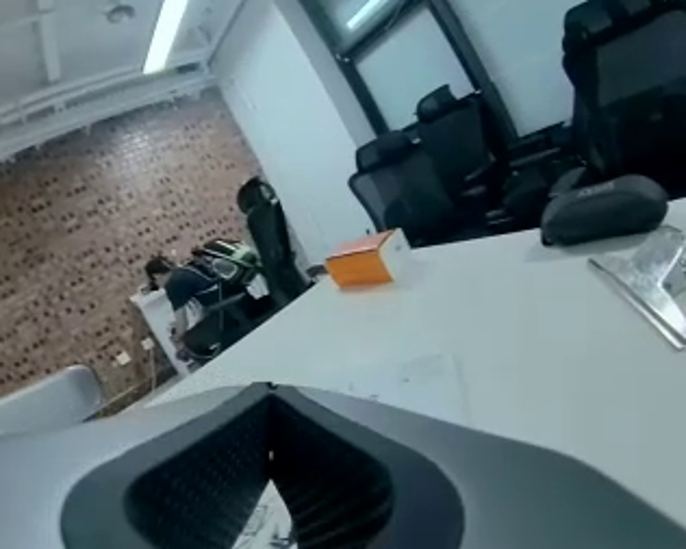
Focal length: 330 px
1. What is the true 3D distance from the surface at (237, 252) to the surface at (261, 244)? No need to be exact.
roughly 21 cm
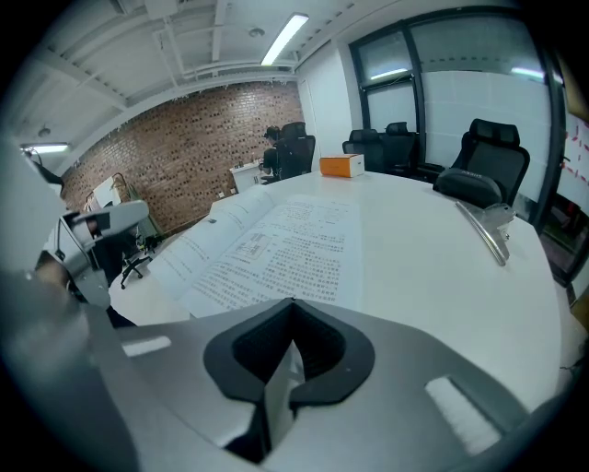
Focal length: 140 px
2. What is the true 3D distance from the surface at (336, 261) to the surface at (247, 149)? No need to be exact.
roughly 292 cm
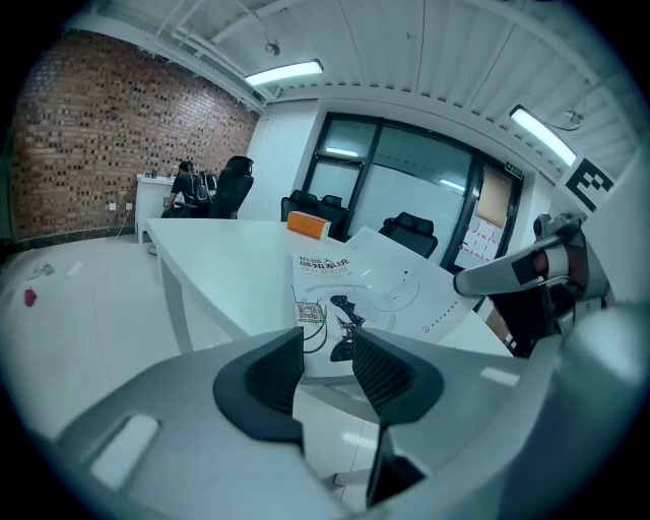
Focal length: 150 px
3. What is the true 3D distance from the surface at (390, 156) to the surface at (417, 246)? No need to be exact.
roughly 159 cm
